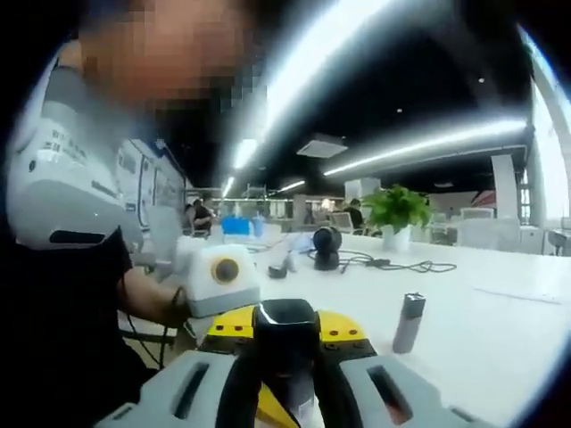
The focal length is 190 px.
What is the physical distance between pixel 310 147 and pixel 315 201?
194.0 cm

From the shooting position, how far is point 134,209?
6.018 feet

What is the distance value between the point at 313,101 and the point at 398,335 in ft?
9.812

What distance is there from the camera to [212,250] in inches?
6.41

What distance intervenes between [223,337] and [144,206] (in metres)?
3.048

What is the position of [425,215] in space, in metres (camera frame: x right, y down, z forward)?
(0.576, -0.021, 0.688)

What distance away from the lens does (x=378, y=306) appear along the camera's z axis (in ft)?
1.013

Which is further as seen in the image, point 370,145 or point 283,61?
point 370,145

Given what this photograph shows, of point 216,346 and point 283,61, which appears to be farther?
point 283,61

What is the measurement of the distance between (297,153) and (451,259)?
161.22 inches

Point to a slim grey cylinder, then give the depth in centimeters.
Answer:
[409,323], 16.7 centimeters

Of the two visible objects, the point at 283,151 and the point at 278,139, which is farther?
the point at 283,151

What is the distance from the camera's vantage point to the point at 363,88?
2.007m

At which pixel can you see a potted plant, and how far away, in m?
(396, 212), 0.731 m

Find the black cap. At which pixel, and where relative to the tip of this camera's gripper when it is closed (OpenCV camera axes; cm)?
(285, 325), offset (-1.5, -0.2, -4.4)

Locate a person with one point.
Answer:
(62, 268)

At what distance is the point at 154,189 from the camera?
2.590 m

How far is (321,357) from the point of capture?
6.1 cm

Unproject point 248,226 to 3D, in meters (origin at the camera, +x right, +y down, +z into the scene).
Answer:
(-0.349, 0.046, 1.411)

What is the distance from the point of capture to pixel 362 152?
13.639ft

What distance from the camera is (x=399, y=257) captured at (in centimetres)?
68.8
